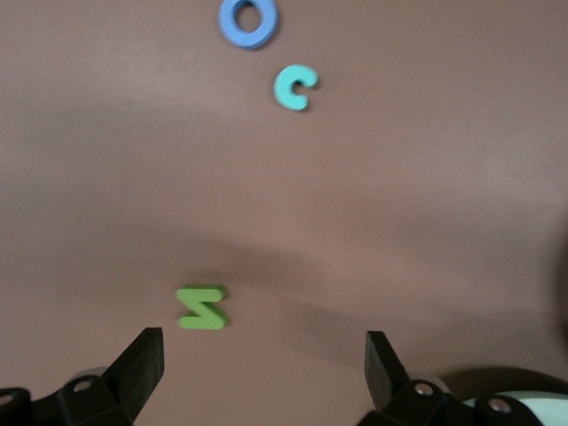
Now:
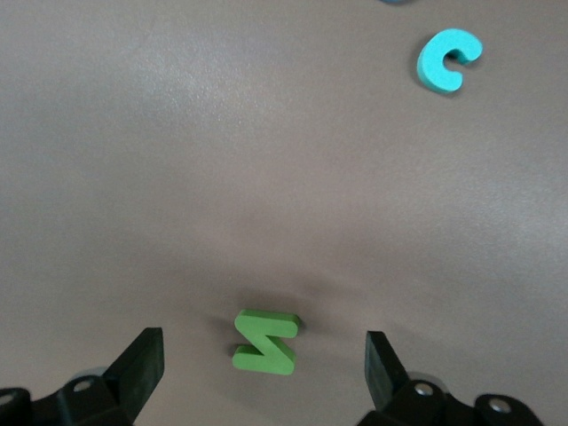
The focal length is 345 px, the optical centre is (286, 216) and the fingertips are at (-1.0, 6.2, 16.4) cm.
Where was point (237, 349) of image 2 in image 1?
[181, 313]
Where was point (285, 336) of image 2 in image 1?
[213, 301]
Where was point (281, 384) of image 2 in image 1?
[215, 336]
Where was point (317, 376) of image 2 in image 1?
[243, 328]
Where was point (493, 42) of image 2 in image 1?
[323, 72]
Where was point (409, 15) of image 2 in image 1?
[263, 56]
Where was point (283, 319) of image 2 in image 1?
[211, 288]
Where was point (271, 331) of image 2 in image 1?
[203, 298]
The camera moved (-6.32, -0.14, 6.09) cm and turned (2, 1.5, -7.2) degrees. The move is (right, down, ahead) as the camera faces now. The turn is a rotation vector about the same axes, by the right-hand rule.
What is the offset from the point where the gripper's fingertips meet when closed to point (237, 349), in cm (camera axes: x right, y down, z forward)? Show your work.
In image 1: (181, 313)
Lens distortion: small
Without the rotation = (181, 313) rotated by (-2, -1.5, 7.2) degrees = (158, 312)
Disparity in x = 158 - 237 = -79 px
Pixels from centre = 158 - 286 = -128 px
Depth = (focal length × move right - pixels from centre × move ahead) / disparity = (345 × (-6.32) - (-128) × 6.09) / (-79) = (-2180.4 - (-779.52)) / (-79) = -1400.88 / (-79) = 17.7 cm
Right of the camera = (x - centre x) × depth / focal length = (237 - 286) × 17.7 / 345 = -2.5 cm
Down from the camera = (y - centre y) × depth / focal length = (349 - 216) × 17.7 / 345 = 6.8 cm
From the fingertips = (right, down, depth) - fingertips = (-2.5, 6.8, 17.7) - (-1.0, 6.2, 16.4) = (-1.5, 0.6, 1.3) cm
Between the fingers? maybe
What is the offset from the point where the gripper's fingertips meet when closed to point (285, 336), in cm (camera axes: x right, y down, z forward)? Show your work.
In image 1: (213, 301)
Lens distortion: small
Without the rotation = (213, 301) rotated by (-2, -1.5, 7.2) degrees = (192, 304)
Disparity in x = 192 - 285 = -93 px
Pixels from centre = 192 - 286 = -94 px
Depth = (focal length × move right - pixels from centre × move ahead) / disparity = (345 × (-6.32) - (-94) × 6.09) / (-93) = (-2180.4 - (-572.46)) / (-93) = -1607.94 / (-93) = 17.3 cm
Right of the camera = (x - centre x) × depth / focal length = (285 - 286) × 17.3 / 345 = -0.1 cm
Down from the camera = (y - centre y) × depth / focal length = (336 - 216) × 17.3 / 345 = 6.0 cm
From the fingertips = (right, down, depth) - fingertips = (-0.1, 6.0, 17.3) - (-1.0, 6.2, 16.4) = (0.9, -0.2, 0.9) cm
Between the fingers? maybe
